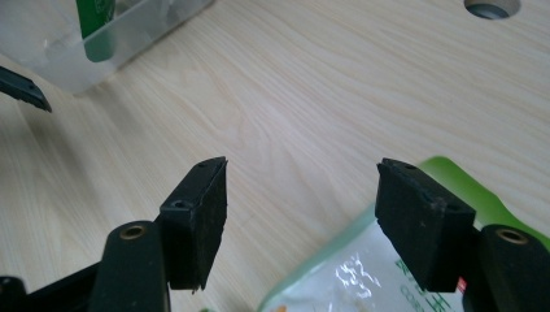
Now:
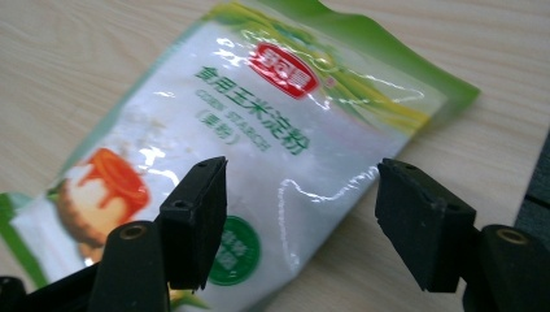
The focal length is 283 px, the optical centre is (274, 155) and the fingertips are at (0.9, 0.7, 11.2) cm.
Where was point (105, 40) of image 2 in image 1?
[283, 158]
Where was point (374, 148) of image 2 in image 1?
out of view
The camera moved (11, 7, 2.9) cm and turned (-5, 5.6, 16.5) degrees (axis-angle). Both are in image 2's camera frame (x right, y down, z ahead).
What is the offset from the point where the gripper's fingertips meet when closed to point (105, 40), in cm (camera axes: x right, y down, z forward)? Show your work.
Match in image 1: (283, 158)
Lens distortion: small
With the camera's turn undone = (283, 158) rotated by (5, -5.6, -16.5) degrees = (253, 135)
Disparity in x = 253 - 105 = 148 px
Pixels from centre = 253 - 274 = -21 px
Depth = (focal length * move right - pixels from centre * move ahead) / disparity = (283 * 11 - (-21) * 2.9) / 148 = (3113 - (-60.9)) / 148 = 3173.9 / 148 = 21.4 cm
Right of the camera: about -12.9 cm
Down from the camera: about -8.8 cm
From the fingertips = (right, down, depth) - fingertips = (-12.9, -8.8, 21.4) - (0.9, 0.7, 11.2) = (-13.8, -9.5, 10.2) cm
Is that point where the fingertips would close? no
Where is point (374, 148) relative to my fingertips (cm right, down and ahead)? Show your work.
Match in image 1: out of view, so can't triangulate
Estimated depth: about 13.1 cm
Right of the camera = (x - centre x) * depth / focal length = (374 - 274) * 13.1 / 283 = 4.6 cm
Down from the camera = (y - centre y) * depth / focal length = (148 - 155) * 13.1 / 283 = -0.3 cm
From the fingertips = (right, down, depth) - fingertips = (4.6, -0.3, 13.1) - (0.9, 0.7, 11.2) = (3.7, -1.0, 1.9) cm
Is that point where the fingertips would close? no
